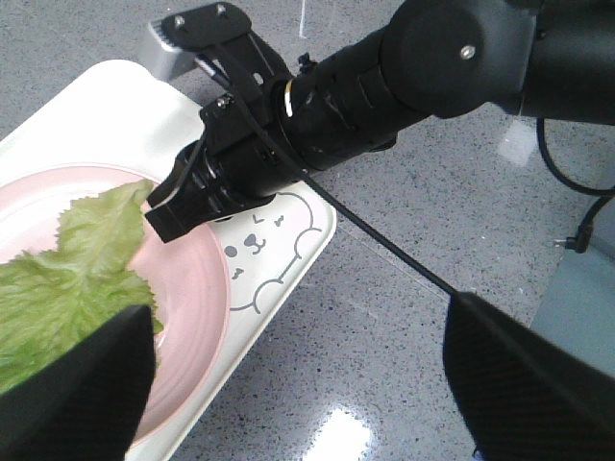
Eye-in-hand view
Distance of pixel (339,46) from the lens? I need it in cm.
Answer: Approx. 48.2 cm.
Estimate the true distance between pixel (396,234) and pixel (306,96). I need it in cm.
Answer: Approx. 19.5 cm.
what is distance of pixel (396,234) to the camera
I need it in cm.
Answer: Approx. 41.0 cm.
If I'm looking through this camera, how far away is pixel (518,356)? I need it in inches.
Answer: Approx. 3.4 in.
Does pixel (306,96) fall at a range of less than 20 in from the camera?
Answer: Yes.
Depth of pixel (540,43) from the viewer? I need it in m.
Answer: Approx. 0.200 m.
